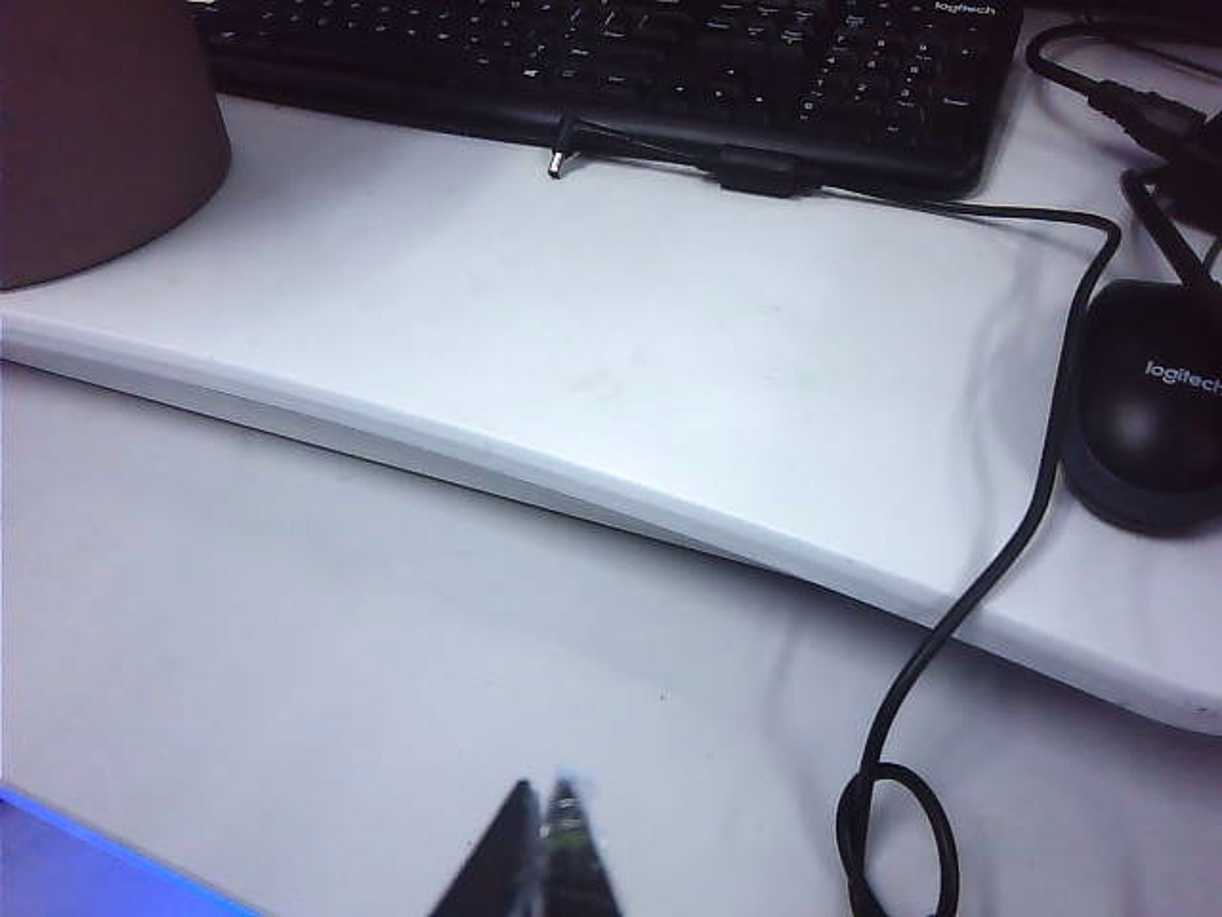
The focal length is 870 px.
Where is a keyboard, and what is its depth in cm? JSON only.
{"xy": [875, 94], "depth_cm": 38.8}
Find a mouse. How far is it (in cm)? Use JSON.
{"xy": [1142, 430], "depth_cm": 23.4}
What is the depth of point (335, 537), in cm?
32.5
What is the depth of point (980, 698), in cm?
26.7
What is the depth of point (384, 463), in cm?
34.2
